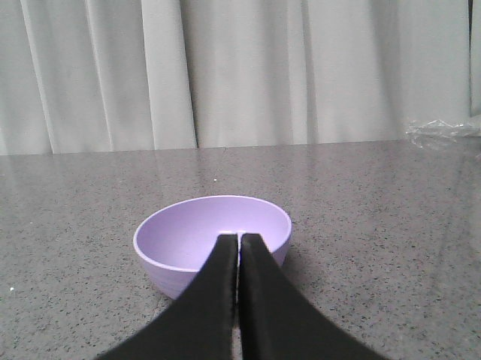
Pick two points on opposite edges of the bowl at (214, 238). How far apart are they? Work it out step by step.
True span ≈ 12.9 cm
Edges: (140, 262), (288, 215)
Span in pixels = √((288 - 140)² + (262 - 215)²) = 155 px
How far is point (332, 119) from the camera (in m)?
0.771
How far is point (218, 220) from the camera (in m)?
0.373
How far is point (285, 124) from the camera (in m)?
0.778
